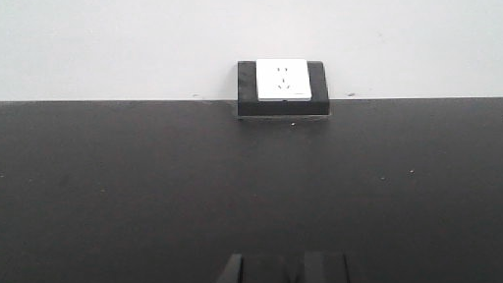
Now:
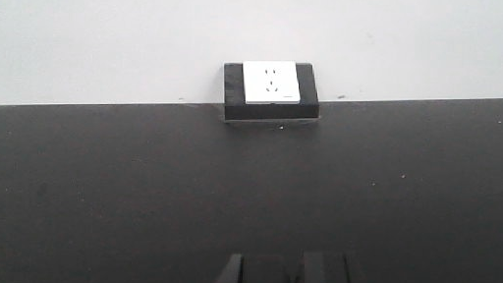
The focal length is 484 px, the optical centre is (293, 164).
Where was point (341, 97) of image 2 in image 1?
[351, 95]
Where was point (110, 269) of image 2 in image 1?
[131, 255]
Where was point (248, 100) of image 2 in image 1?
[260, 97]
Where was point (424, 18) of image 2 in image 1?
[434, 17]
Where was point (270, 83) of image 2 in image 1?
[282, 80]
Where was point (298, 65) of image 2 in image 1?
[309, 63]
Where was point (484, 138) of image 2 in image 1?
[492, 135]
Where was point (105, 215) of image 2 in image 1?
[125, 205]
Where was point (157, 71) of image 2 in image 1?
[172, 68]
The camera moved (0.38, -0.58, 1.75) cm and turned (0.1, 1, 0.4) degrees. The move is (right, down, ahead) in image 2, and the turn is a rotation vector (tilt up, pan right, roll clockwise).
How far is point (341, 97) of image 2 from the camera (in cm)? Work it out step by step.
In image 1: (351, 95)
Lens distortion: small
Without the rotation = (351, 95) rotated by (-0.1, -1, -0.4) degrees = (342, 96)
Parallax in x = 342 - 341 = 1 px, too small to triangulate
Depth by eye ≈ 86.2 cm
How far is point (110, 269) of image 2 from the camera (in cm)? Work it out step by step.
In image 1: (131, 255)
Lens distortion: small
Without the rotation = (131, 255) rotated by (-0.1, -1, -0.4) degrees = (122, 258)
Parallax in x = 122 - 110 = 12 px
Pixels from centre = 122 - 293 = -171 px
Depth = (focal length · move right - pixels from centre · move ahead) / parallax = (484 · 0.38 - (-171) · 1.75) / 12 = (183.92 - (-299.25)) / 12 = 483.17 / 12 = 40.3 cm
